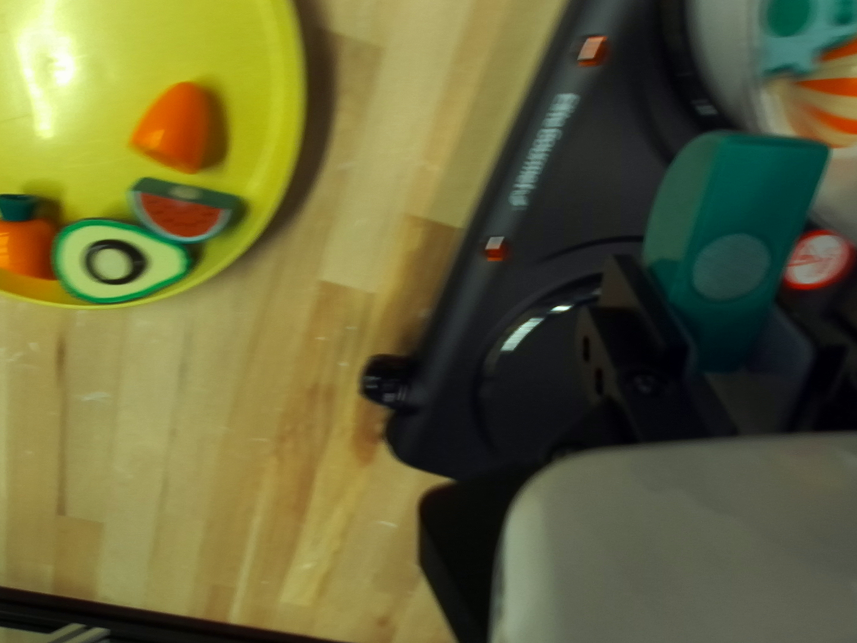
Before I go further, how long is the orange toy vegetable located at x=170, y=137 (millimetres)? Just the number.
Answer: 42
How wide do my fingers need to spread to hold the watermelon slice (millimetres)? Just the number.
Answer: 30
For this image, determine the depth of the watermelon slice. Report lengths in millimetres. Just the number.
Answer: 333
